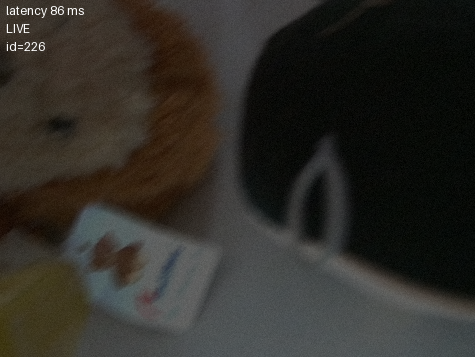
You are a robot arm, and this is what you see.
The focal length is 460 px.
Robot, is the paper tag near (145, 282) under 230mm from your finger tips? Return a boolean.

true

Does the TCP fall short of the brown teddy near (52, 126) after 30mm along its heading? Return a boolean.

true

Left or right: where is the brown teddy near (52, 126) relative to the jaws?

left

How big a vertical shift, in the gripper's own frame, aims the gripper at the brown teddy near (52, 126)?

up by 2mm

